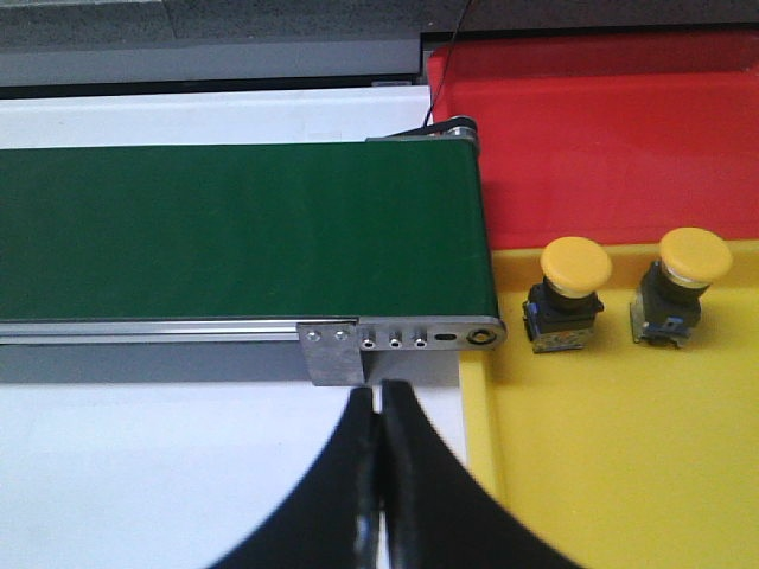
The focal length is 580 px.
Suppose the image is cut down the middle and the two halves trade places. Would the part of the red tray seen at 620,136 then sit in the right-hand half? No
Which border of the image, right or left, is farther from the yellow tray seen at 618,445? Left
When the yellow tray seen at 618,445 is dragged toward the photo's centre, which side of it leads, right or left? Left
